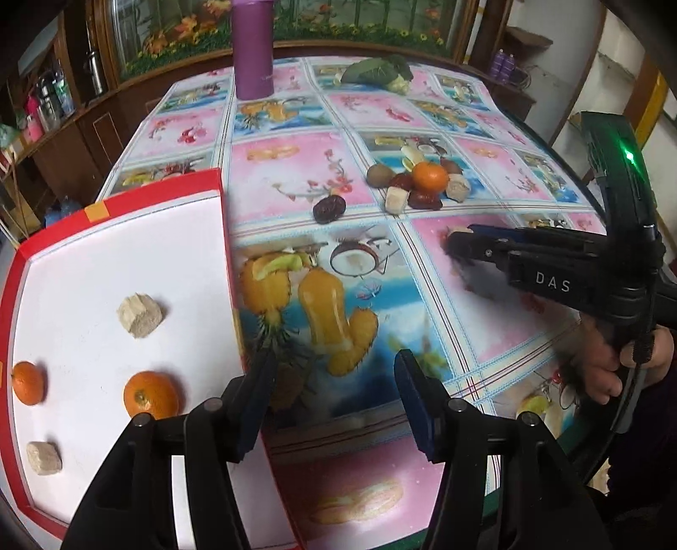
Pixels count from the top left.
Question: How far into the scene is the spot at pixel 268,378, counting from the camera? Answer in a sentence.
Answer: From the lens, the spot at pixel 268,378 is about 10.3 cm away.

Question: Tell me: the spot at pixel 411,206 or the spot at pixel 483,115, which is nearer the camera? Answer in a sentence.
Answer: Of the spot at pixel 411,206 and the spot at pixel 483,115, the lower depth value goes to the spot at pixel 411,206.

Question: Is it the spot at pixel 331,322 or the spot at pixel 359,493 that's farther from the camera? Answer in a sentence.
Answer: Between the spot at pixel 331,322 and the spot at pixel 359,493, the object deeper in the scene is the spot at pixel 331,322.

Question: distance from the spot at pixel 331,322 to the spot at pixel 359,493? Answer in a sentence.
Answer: The straight-line distance between the spot at pixel 331,322 and the spot at pixel 359,493 is 10.3 cm.

